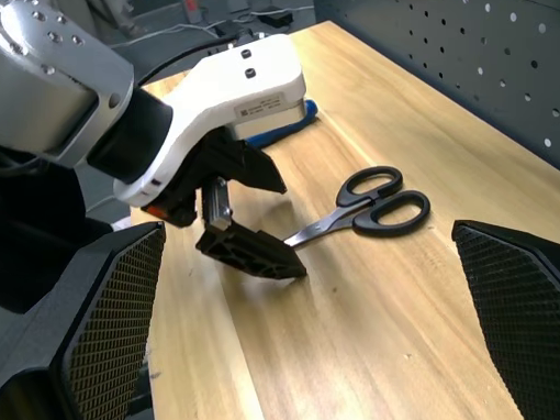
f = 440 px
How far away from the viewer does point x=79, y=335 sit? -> 2.4 inches.
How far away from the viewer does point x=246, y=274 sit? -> 12.2 inches.
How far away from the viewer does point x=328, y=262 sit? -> 11.9 inches.
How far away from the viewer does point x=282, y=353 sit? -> 10.3 inches.
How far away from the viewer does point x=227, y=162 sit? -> 9.8 inches.
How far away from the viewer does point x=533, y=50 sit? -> 11.7 inches.
